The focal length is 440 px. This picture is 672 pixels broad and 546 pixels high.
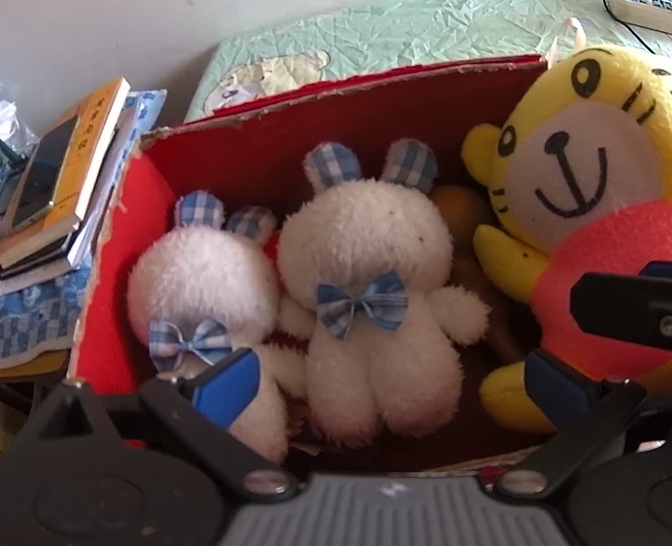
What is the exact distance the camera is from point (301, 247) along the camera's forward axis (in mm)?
191

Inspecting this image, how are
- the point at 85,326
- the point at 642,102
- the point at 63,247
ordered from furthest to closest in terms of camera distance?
the point at 63,247 → the point at 85,326 → the point at 642,102

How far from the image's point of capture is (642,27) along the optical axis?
410mm

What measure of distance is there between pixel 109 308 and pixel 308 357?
0.320ft

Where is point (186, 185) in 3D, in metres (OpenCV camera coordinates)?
(-0.097, -0.054, 0.265)

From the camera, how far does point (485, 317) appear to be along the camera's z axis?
18.8 centimetres

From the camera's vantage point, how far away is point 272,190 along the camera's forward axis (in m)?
0.271

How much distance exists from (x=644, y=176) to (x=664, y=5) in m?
0.514

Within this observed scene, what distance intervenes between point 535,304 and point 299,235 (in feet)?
0.364

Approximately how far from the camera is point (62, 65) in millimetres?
571

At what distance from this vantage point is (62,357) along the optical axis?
1.142ft

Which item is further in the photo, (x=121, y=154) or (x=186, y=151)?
(x=121, y=154)

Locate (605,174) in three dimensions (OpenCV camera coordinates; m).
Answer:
(0.108, -0.039, 0.150)

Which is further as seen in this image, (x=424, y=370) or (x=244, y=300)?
(x=244, y=300)

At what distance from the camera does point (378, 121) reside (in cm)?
23.2

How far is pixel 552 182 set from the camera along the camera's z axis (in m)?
0.169

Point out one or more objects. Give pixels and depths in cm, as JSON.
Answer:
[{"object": "smaller white rabbit", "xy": [201, 291], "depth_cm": 18.4}, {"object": "pink shirt", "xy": [608, 221], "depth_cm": 14.8}]
